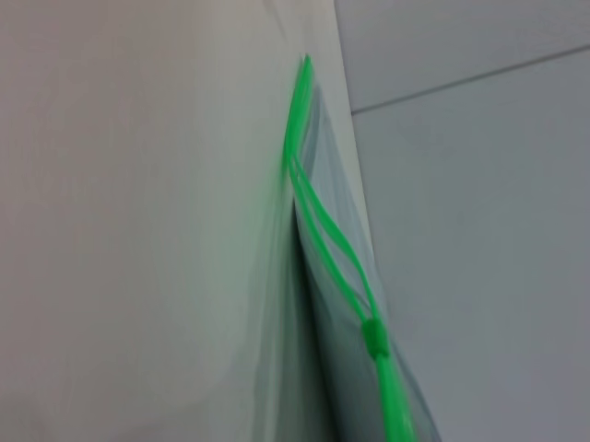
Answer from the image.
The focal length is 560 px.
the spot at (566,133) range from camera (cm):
54.1
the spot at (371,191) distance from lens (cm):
59.9
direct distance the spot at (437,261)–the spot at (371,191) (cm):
10.0
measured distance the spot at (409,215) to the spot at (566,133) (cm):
16.7
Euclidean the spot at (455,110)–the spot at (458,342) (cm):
23.7
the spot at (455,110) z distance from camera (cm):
56.6
